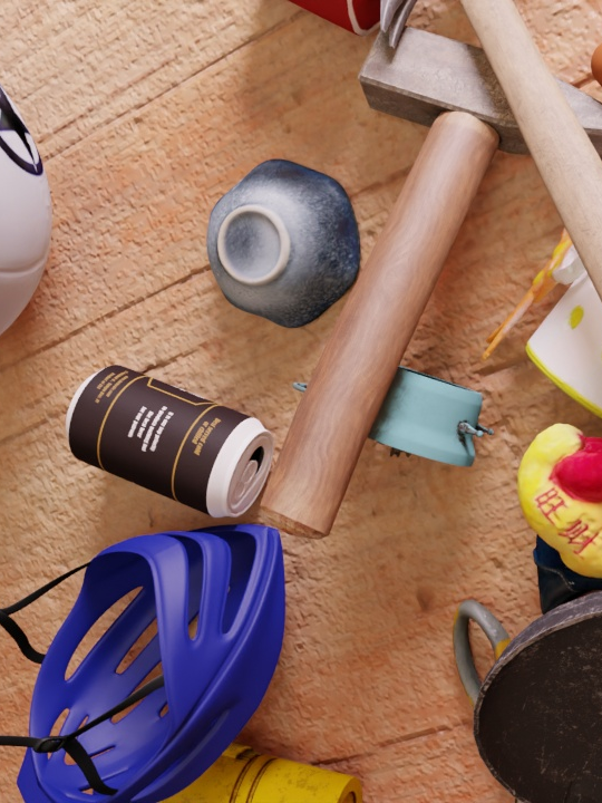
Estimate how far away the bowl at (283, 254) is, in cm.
65.8
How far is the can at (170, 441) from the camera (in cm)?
69.6
